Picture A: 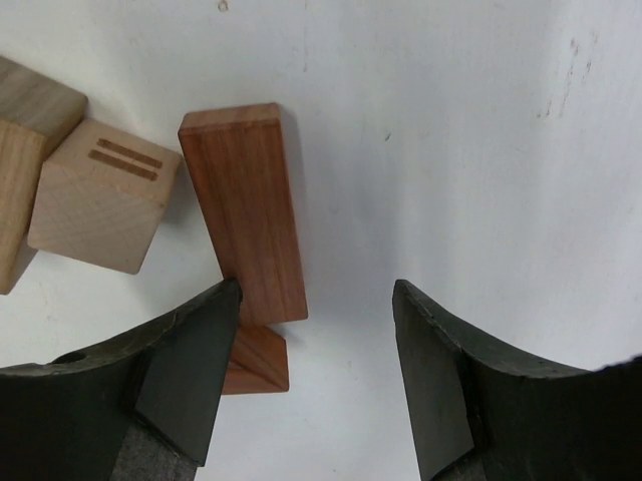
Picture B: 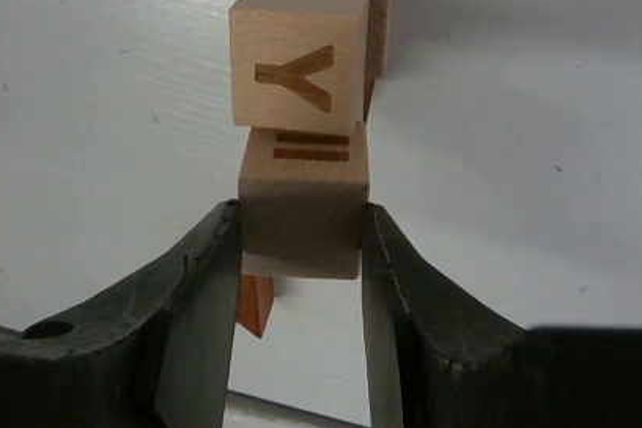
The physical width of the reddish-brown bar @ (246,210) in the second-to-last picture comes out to 1.1 in.
